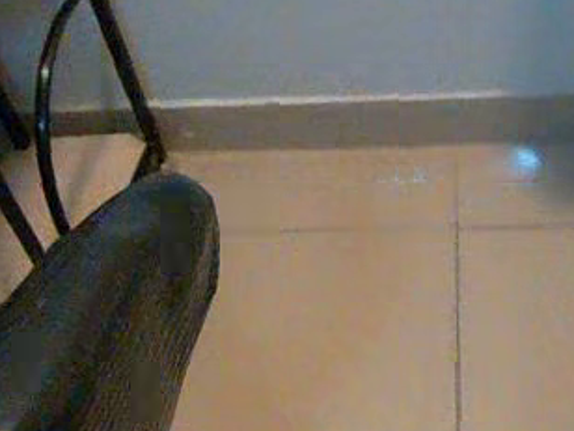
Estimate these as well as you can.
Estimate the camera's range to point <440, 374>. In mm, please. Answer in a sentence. Point <440, 374> has a depth from the camera of 889 mm.
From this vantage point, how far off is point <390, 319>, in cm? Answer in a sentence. From the viewpoint of this photo, point <390, 319> is 95.0 cm away.
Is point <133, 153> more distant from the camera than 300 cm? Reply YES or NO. NO
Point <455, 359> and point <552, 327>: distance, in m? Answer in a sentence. Going straight from point <455, 359> to point <552, 327> covers 0.124 m.
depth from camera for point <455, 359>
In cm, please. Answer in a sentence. Point <455, 359> is at a depth of 89.8 cm.
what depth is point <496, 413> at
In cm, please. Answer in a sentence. The distance between the lens and point <496, 413> is 84.6 cm.
